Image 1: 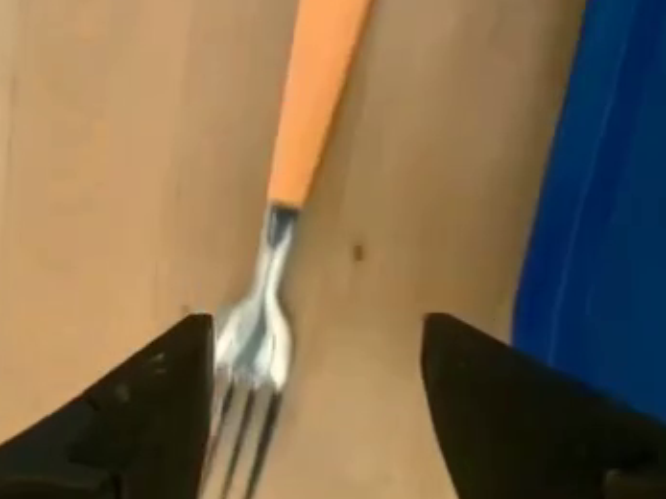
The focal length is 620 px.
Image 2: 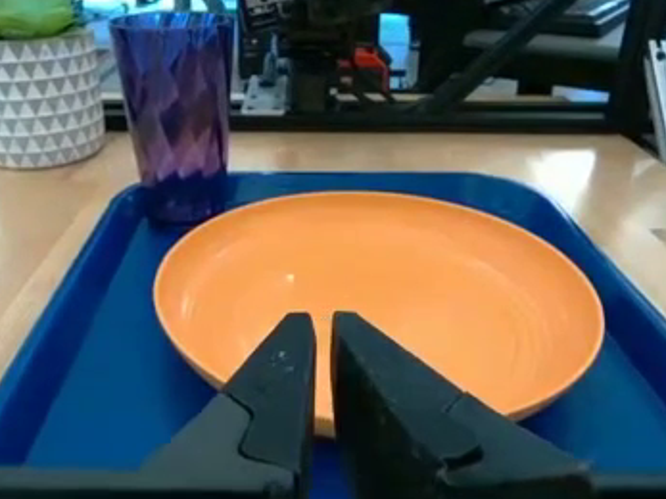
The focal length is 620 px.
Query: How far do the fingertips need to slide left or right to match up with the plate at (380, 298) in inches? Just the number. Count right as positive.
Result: 2.5
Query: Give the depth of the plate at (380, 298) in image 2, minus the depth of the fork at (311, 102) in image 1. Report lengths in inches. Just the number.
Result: 9.9
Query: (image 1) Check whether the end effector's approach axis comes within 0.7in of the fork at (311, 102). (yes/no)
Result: No
